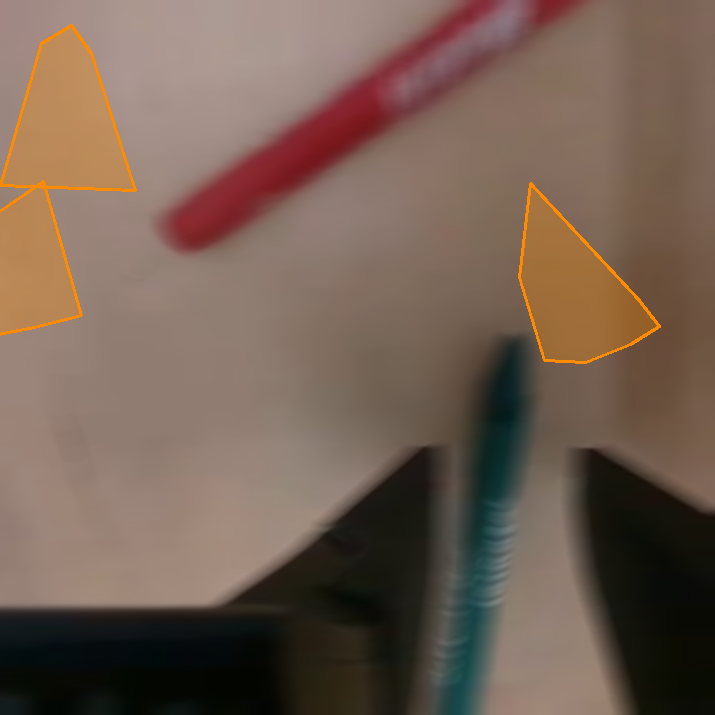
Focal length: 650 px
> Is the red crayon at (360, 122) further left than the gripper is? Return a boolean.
True
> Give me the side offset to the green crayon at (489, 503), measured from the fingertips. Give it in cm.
left 0.4
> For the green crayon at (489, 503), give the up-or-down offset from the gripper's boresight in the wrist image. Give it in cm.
down 0.7
